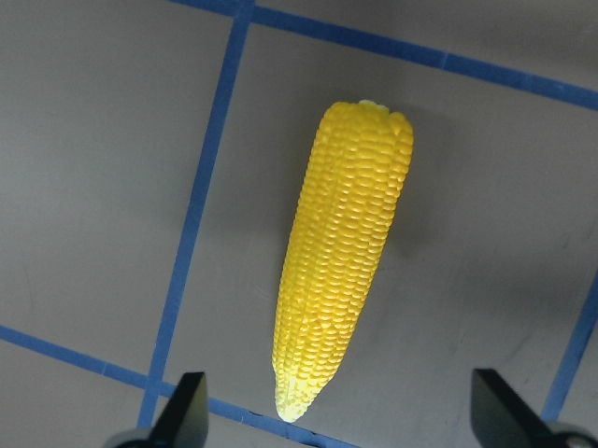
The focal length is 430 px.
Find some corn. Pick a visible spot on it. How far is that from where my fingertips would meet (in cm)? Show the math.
Where the fingertips would meet: at (335, 380), depth ≈ 16.0 cm
Corn: at (360, 159), depth ≈ 20.4 cm
Ahead = object depth − fingertip depth = 20.4 − 16.0 = 4.4 cm
Right of the fingertips ≈ 1.5 cm
Down from the fingertips ≈ -8.9 cm
Total distance = √(ahead² + right² + down²) = √(4.4² + 1.5² + (-8.9)²) = 10.0 cm
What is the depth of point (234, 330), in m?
0.270
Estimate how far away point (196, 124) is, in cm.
25.7
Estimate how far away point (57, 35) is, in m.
0.261
